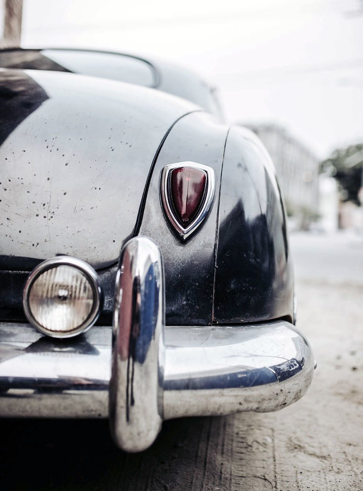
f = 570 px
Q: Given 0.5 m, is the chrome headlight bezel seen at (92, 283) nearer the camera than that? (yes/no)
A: No.
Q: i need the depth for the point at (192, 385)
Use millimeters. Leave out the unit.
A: 886
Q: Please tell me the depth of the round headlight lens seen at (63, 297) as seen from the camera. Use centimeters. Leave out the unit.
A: 92.9
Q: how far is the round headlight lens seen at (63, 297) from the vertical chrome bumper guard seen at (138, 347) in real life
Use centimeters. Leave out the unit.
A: 16.4
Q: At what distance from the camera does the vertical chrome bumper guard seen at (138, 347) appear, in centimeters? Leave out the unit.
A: 85.4
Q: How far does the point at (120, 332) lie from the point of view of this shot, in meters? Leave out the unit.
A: 0.861
